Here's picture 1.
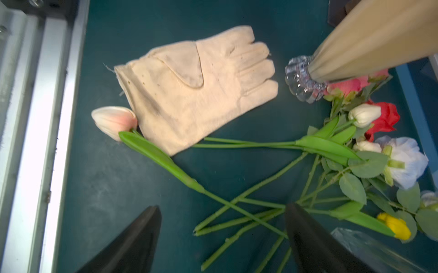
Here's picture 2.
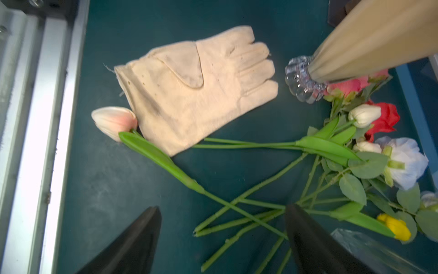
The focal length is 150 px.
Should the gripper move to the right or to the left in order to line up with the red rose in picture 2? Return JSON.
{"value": "right"}
